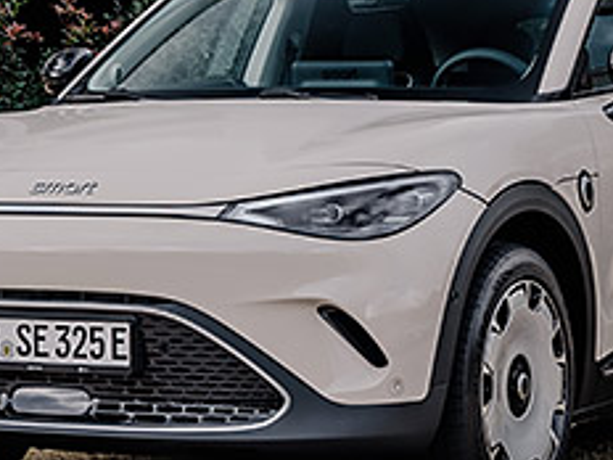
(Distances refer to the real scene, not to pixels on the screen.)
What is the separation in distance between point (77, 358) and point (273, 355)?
0.54 m

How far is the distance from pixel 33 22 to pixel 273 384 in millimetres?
19307

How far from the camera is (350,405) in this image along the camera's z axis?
6074mm

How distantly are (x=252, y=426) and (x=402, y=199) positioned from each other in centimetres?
72

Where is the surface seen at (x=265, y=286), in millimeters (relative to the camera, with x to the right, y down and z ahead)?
(-105, 146, 6026)

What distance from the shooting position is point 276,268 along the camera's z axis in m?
6.02

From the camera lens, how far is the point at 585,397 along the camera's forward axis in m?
6.95

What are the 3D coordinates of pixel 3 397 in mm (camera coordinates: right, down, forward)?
(-813, 451, 6342)

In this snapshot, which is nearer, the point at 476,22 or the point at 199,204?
the point at 199,204

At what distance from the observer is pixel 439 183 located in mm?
6295

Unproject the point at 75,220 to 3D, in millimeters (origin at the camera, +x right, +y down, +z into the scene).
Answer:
(-612, -25, 6223)

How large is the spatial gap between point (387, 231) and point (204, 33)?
2000 millimetres

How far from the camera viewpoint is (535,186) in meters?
6.62

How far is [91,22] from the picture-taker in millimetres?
16437

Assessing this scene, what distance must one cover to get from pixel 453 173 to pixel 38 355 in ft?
3.99

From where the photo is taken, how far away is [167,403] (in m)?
6.17

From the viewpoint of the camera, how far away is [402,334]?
240 inches

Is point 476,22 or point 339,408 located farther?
point 476,22

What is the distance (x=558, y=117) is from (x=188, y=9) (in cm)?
169

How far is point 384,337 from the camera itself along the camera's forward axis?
608 centimetres
